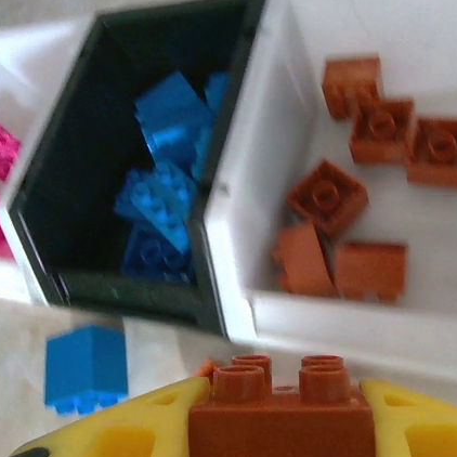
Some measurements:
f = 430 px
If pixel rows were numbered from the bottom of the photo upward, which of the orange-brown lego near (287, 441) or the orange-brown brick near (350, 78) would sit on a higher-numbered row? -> The orange-brown brick.
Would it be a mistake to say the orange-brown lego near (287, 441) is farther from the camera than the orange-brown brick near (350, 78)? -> Yes.
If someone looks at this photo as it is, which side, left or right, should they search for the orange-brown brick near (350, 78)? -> Right.
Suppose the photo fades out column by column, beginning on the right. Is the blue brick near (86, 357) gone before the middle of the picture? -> No.
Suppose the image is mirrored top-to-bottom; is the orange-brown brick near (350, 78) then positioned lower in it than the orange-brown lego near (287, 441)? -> Yes.
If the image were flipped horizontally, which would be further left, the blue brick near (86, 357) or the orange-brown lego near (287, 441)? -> The orange-brown lego.
